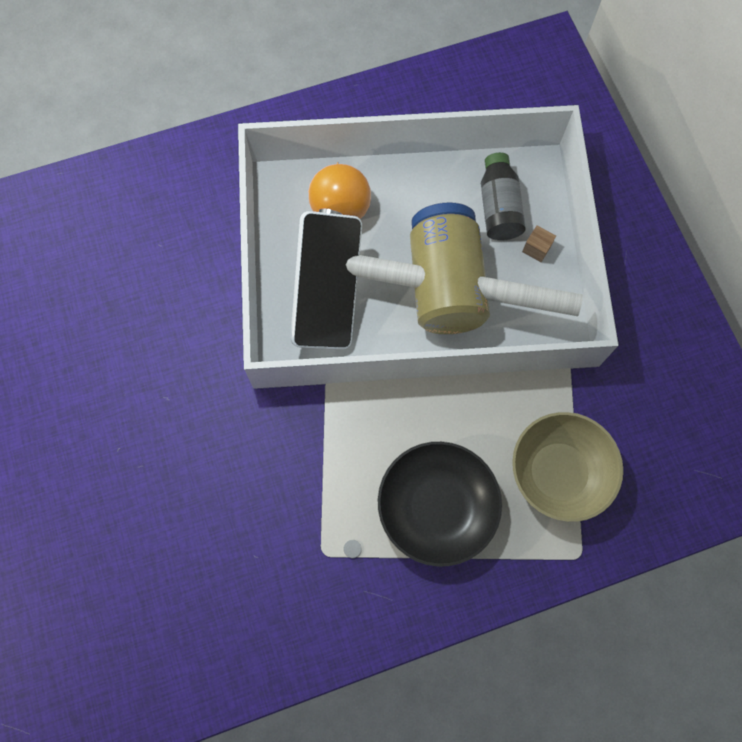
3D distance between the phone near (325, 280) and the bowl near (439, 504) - 28 cm.
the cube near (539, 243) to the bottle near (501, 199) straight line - 7 cm.
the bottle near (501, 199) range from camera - 96 cm.
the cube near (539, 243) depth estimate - 96 cm.
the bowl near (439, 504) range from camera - 89 cm.
